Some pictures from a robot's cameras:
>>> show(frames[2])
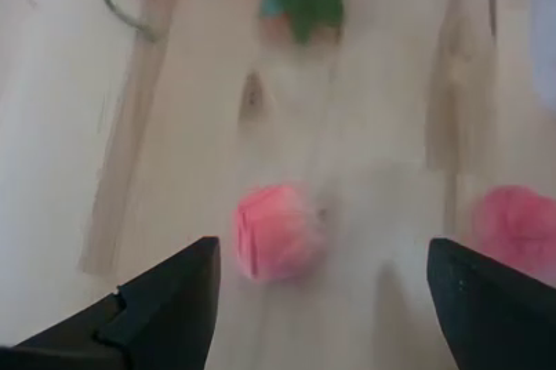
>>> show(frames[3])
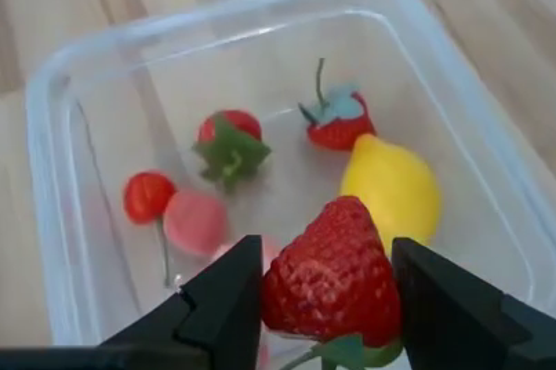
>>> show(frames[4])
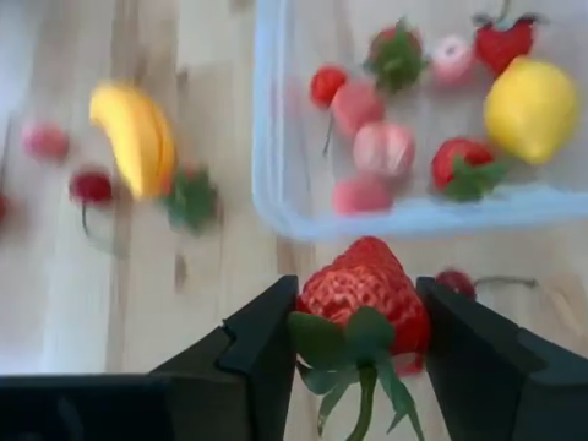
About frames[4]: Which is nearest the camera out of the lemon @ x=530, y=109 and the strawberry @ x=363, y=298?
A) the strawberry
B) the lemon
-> A
